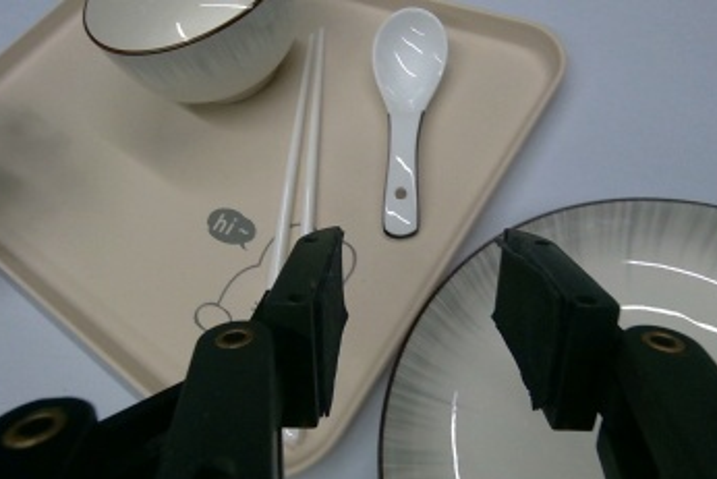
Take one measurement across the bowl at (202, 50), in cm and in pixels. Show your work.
Actual size ≈ 9.0 cm
Edge pixels: (104, 51), (287, 51)
Apparent size = 287 - 104 = 183 px
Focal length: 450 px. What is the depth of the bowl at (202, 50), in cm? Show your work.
Depth = focal length · actual size / apparent size = 450 · 9.0 / 183 = 22.1 cm
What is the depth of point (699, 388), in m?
0.06
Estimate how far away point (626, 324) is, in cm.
17.7
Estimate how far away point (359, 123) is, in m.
0.25
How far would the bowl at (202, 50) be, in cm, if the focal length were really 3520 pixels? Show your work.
Depth = focal length · actual size / apparent size = 3520 · 9.0 / 183 = 173.1 cm
